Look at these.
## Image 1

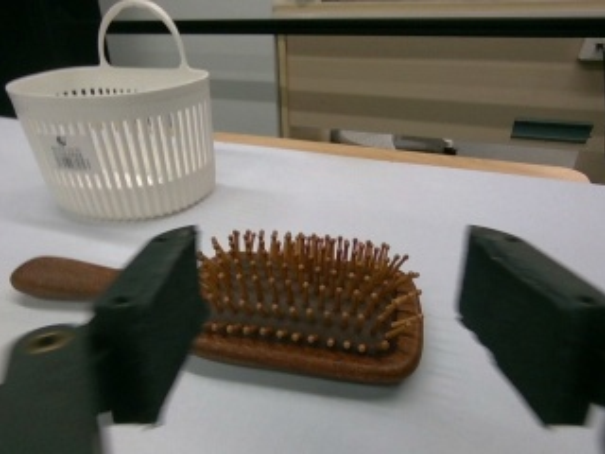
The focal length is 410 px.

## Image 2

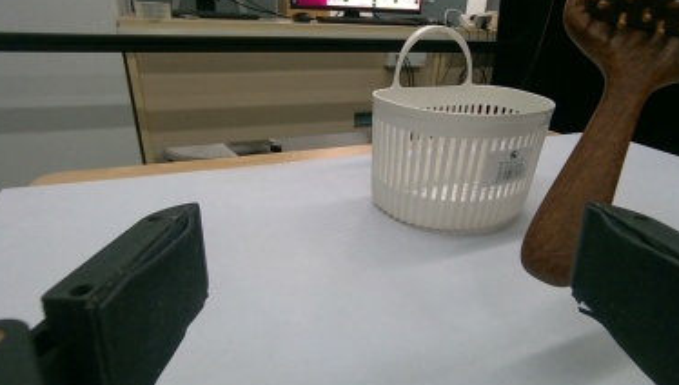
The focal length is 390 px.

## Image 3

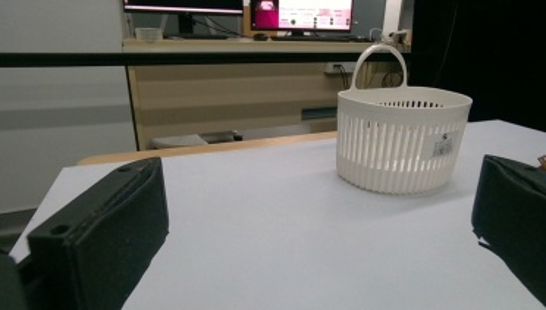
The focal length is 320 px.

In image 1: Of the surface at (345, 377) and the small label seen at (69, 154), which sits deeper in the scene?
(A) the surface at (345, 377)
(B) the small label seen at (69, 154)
B
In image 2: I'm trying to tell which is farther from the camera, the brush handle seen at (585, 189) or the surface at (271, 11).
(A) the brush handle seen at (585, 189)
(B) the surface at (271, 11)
B
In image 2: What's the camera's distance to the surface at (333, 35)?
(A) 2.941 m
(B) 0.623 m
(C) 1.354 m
C
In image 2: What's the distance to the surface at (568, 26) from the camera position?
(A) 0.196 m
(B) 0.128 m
A
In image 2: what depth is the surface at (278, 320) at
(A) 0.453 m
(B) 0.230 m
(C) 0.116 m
B
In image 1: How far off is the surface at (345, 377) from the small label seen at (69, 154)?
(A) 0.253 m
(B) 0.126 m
A
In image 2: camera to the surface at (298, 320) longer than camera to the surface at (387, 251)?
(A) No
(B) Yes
A
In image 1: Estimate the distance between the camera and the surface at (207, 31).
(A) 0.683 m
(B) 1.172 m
B
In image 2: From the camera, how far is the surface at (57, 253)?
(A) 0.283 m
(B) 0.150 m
A
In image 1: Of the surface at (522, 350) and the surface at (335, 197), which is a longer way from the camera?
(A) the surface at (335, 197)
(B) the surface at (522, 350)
A
